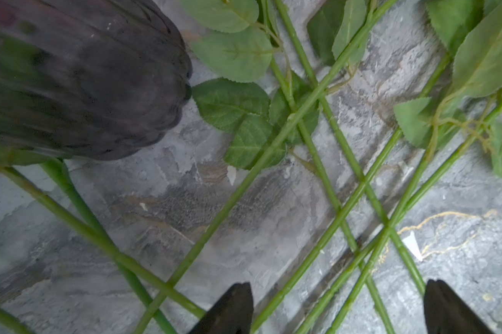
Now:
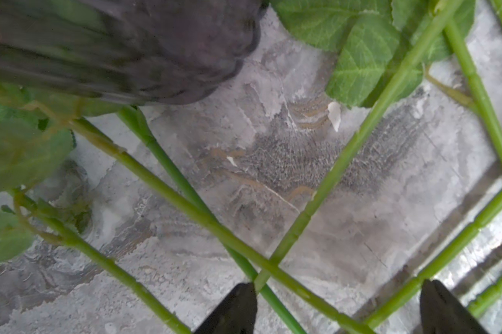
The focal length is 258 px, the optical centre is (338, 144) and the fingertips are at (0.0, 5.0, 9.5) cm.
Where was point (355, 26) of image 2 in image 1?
[244, 121]
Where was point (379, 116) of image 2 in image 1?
[256, 175]
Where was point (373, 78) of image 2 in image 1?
[253, 152]
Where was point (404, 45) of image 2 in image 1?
[274, 134]
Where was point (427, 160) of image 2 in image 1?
[292, 206]
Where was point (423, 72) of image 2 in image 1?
[287, 150]
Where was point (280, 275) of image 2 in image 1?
[176, 296]
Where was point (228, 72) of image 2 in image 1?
[152, 139]
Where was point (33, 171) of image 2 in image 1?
out of view
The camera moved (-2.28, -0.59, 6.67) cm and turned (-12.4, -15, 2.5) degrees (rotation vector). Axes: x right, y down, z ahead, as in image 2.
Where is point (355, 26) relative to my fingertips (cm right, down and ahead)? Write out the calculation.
Match in image 1: (244, 121)
Lens distortion: small
Without the rotation = (244, 121) rotated by (12.4, 15, -2.5) degrees = (311, 68)
Parallax in x = 311 - 355 = -44 px
Pixels from centre = 311 - 338 = -27 px
Depth = (focal length * move right - pixels from centre * move ahead) / parallax = (258 * (-2.28) - (-27) * 6.67) / (-44) = (-588.24 - (-180.09)) / (-44) = -408.15 / (-44) = 9.3 cm
Right of the camera ≈ 0.6 cm
Down from the camera ≈ -4.0 cm
From the fingertips = (right, down, depth) - fingertips = (0.6, -4.0, 9.3) - (0.0, 5.0, 9.5) = (0.6, -9.0, -0.2) cm
Between the fingers? no
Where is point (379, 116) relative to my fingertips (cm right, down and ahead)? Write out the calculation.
Match in image 1: (256, 175)
Lens distortion: small
Without the rotation = (256, 175) rotated by (12.4, 15, -2.5) degrees = (327, 120)
Parallax in x = 327 - 379 = -52 px
Pixels from centre = 327 - 338 = -11 px
Depth = (focal length * move right - pixels from centre * move ahead) / parallax = (258 * (-2.28) - (-11) * 6.67) / (-52) = (-588.24 - (-73.37)) / (-52) = -514.87 / (-52) = 9.9 cm
Right of the camera = (x - centre x) * depth / focal length = (379 - 338) * 9.9 / 258 = 1.6 cm
Down from the camera = (y - centre y) * depth / focal length = (116 - 144) * 9.9 / 258 = -1.1 cm
From the fingertips = (right, down, depth) - fingertips = (1.6, -1.1, 9.9) - (0.0, 5.0, 9.5) = (1.6, -6.1, 0.4) cm
Between the fingers? no
